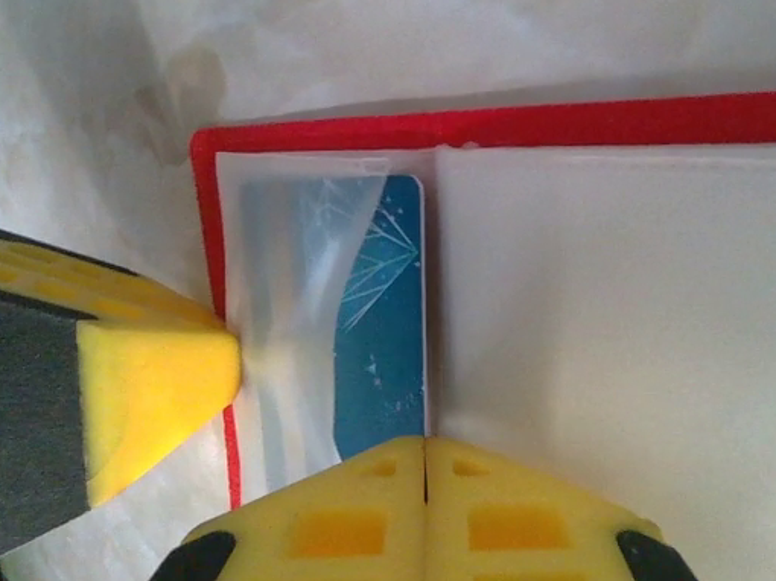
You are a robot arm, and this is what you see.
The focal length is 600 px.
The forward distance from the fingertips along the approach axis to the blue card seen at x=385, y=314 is 22 mm.
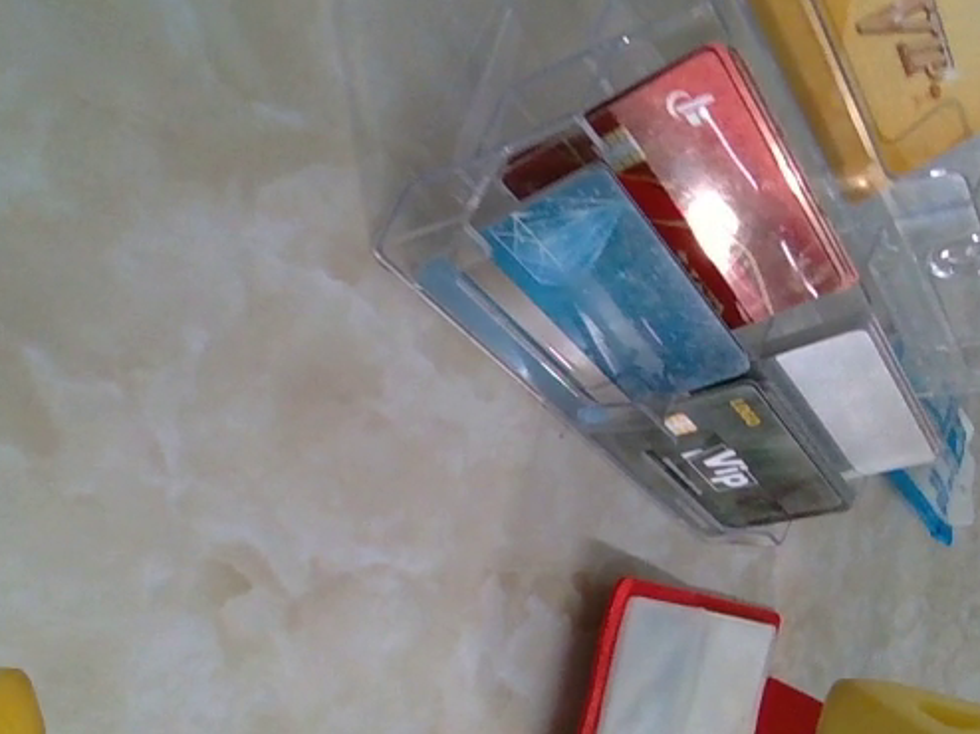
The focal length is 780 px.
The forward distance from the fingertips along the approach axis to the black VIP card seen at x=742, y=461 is 161 mm.
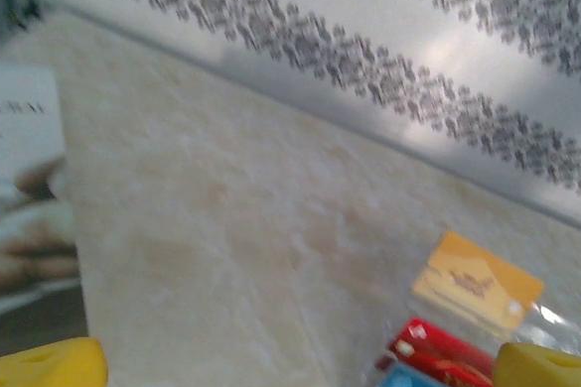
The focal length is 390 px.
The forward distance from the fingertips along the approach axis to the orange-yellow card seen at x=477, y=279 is 169 mm.
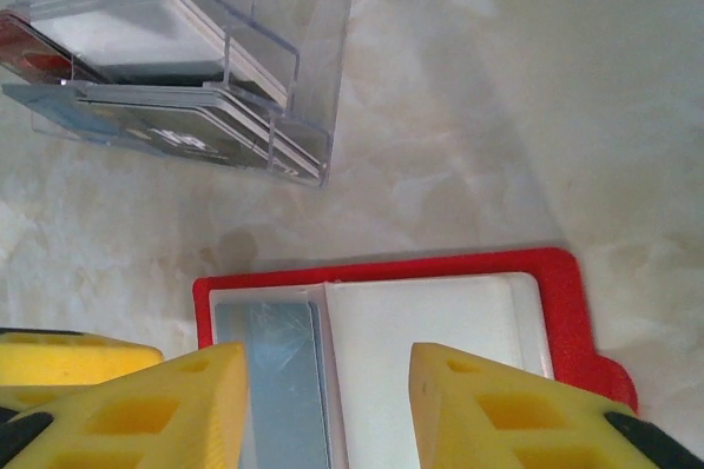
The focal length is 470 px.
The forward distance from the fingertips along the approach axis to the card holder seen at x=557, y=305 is 31 mm.
